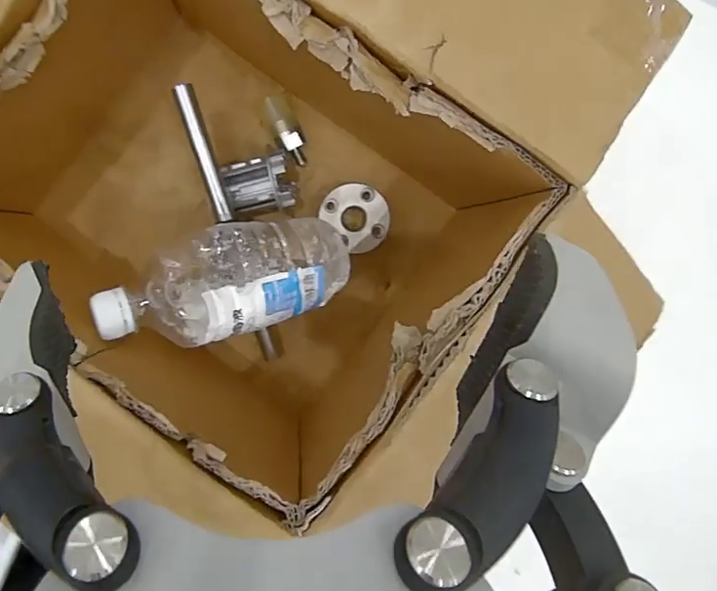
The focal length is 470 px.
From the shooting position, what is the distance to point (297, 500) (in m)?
0.278

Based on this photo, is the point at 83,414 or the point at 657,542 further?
the point at 657,542

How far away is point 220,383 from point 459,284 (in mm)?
190

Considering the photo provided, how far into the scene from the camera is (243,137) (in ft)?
1.214

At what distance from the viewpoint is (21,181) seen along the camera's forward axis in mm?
308

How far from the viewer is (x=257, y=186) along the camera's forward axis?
13.21 inches

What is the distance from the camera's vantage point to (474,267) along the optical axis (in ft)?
0.912

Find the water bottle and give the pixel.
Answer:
(225,294)

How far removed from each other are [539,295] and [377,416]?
0.599 ft

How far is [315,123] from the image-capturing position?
37.4cm

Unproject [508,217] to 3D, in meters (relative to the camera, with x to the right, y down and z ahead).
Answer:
(0.085, -0.045, 0.280)

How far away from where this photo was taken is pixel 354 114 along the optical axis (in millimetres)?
327

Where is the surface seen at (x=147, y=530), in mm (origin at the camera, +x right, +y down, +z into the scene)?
(-28, 31, 62)

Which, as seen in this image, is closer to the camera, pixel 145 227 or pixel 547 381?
pixel 547 381

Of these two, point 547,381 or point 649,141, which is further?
point 649,141

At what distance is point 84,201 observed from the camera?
0.362m

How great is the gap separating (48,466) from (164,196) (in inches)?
13.42

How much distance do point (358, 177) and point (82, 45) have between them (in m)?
0.225
